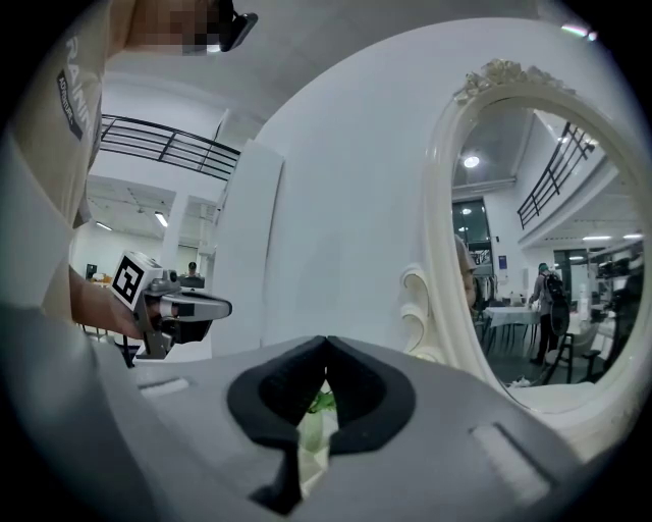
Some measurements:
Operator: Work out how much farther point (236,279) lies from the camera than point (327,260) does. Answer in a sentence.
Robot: Point (236,279) is farther from the camera than point (327,260) by 8 in.
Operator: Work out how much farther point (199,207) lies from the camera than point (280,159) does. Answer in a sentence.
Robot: Point (199,207) is farther from the camera than point (280,159) by 65 in.
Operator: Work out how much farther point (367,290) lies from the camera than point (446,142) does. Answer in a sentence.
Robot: Point (367,290) is farther from the camera than point (446,142) by 6 in.
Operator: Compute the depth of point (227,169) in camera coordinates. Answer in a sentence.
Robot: From the viewpoint of this photo, point (227,169) is 102 in away.
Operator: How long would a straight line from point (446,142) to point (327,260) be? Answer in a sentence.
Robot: As the crow flies, point (446,142) to point (327,260) is 16 in.
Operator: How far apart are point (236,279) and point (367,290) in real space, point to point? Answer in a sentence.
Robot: The distance of point (236,279) from point (367,290) is about 24 in.
